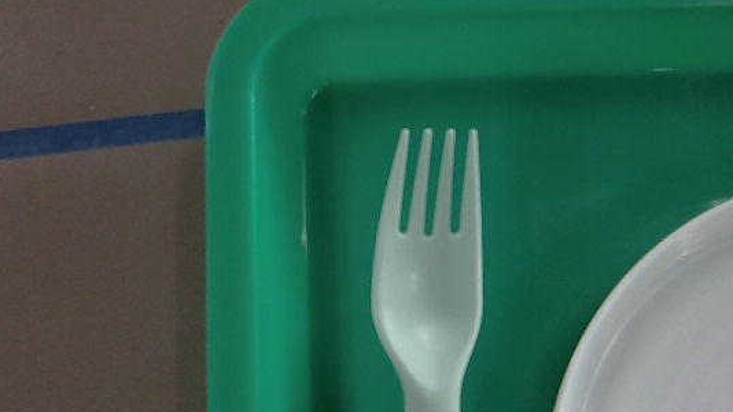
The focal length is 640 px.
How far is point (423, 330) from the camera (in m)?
0.173
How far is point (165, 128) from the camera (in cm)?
21.3
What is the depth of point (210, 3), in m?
0.215
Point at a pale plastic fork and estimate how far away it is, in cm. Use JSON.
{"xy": [426, 275], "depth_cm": 18.3}
